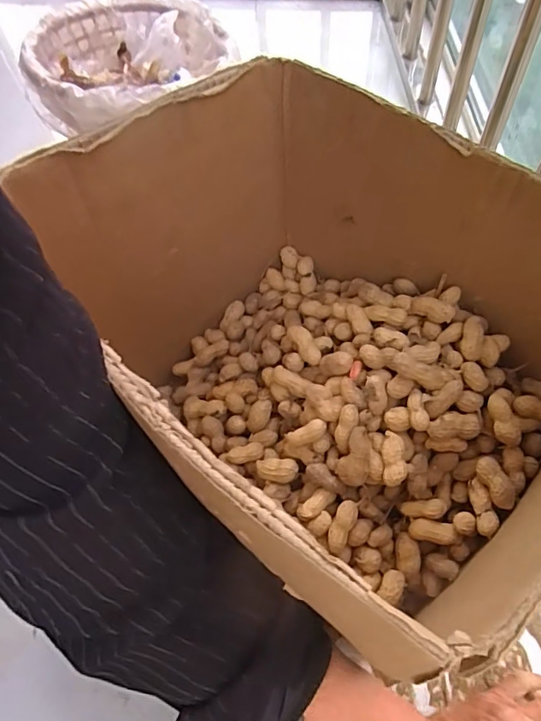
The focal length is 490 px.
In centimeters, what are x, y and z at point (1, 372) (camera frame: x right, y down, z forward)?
(-9.2, 0.5, 18.9)

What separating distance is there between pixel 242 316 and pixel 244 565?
0.264m

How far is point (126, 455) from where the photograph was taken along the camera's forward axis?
0.219 meters

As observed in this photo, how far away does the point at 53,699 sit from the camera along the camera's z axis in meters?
0.387

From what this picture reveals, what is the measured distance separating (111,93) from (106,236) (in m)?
0.200

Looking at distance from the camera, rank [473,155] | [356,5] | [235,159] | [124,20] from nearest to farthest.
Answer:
[473,155] < [235,159] < [124,20] < [356,5]

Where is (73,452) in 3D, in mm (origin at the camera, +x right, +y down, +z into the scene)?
(-76, 37, 208)

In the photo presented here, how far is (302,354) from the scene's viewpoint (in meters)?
0.391

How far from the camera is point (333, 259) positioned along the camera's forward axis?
45.2 centimetres

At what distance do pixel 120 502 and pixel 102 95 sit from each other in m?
0.415

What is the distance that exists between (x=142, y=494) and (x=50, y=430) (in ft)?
0.161

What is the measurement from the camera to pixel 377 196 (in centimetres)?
36.7

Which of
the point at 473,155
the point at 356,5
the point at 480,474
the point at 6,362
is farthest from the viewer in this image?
the point at 356,5

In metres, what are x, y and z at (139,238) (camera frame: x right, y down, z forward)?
(-0.097, -0.094, 0.407)

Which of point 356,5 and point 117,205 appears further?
point 356,5

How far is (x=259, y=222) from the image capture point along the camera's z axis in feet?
1.518

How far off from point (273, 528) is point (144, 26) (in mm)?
610

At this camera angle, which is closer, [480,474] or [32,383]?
[32,383]

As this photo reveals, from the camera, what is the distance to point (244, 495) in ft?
0.617

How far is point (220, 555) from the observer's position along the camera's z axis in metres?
0.273

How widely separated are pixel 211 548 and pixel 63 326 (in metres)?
0.140

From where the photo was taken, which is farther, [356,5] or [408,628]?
[356,5]

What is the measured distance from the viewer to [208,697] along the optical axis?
272mm
